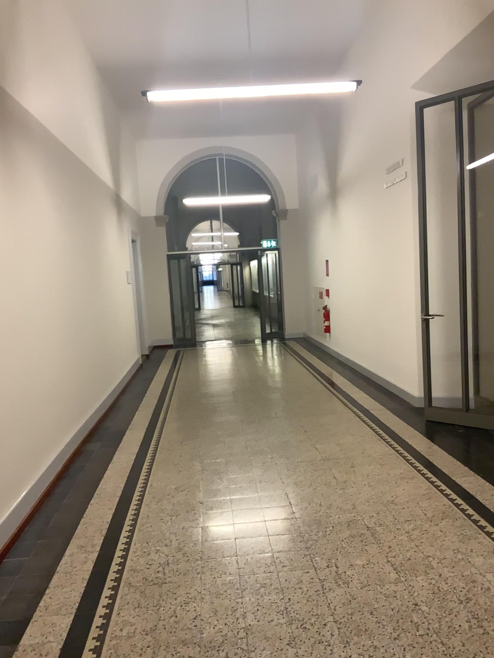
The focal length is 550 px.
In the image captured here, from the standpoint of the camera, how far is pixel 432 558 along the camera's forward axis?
9.53 feet

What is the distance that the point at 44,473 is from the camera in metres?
4.03

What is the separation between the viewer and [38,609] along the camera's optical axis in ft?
8.68

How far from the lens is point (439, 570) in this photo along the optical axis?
2781mm

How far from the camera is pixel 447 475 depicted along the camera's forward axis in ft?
13.1

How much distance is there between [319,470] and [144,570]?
1.74 metres

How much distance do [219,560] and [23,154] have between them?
10.4 feet

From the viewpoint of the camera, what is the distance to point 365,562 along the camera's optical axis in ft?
9.49

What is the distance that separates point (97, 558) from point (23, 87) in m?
3.61

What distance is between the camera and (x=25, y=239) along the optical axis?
4.10m

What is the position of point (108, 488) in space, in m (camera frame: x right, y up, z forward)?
(-1.04, -1.25, 4.12)

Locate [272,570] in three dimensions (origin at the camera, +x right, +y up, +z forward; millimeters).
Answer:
(141, -1305, 2877)

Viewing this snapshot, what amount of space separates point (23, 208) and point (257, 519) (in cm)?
277

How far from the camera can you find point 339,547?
307 centimetres

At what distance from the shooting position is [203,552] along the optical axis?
3104 millimetres

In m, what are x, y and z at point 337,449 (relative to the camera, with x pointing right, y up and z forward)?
(0.78, -1.10, 4.71)
